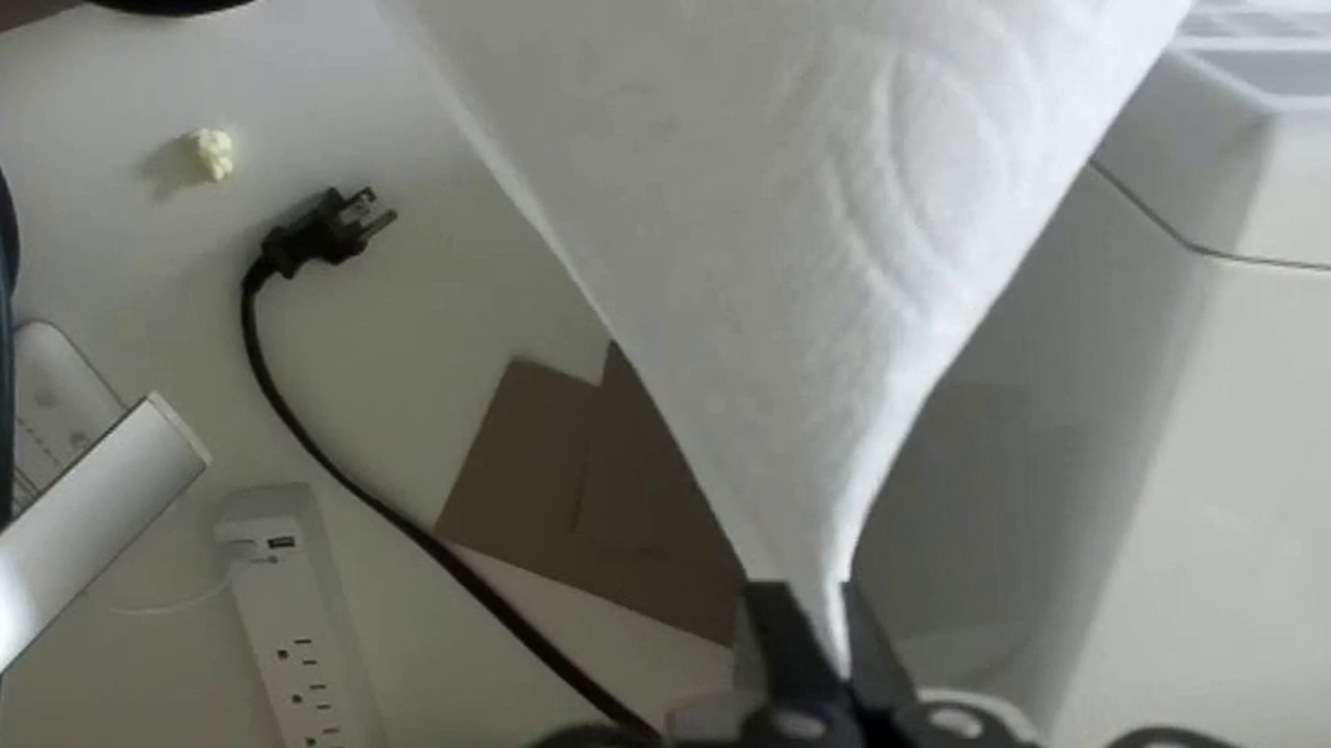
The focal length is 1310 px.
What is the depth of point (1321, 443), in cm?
25.9
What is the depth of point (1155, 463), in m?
0.264
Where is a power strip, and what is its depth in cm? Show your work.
Pixel: (265, 527)
Opposite edges: (259, 676), (355, 647)
Size in the image = √((355 - 259)² + (676 - 647)²) = 100 px
True size ≈ 5.0 cm
Distance = focal length · true size / size in the image = 1310 · 5.0 / 100 = 65.5 cm
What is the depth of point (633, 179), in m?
0.147
